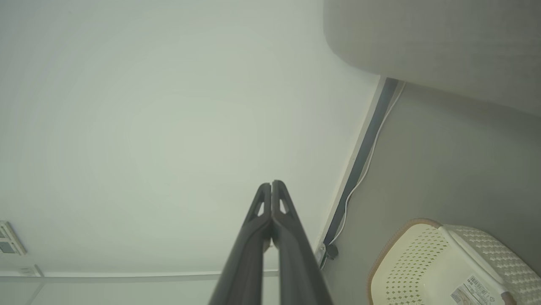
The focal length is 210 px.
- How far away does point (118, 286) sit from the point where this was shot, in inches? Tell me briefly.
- Point (118, 286) has a depth from the camera of 34.0 inches.
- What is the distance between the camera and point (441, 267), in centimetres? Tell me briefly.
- Seen from the camera, point (441, 267) lies at a depth of 46.6 centimetres.
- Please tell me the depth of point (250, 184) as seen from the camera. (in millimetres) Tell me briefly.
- Seen from the camera, point (250, 184) lies at a depth of 781 millimetres.
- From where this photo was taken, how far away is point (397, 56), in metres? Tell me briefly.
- The distance from the camera to point (397, 56) is 0.233 metres.
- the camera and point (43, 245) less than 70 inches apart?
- Yes
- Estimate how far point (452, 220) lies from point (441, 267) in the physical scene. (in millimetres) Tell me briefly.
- The actual distance between point (441, 267) and point (452, 220) is close to 115 millimetres.
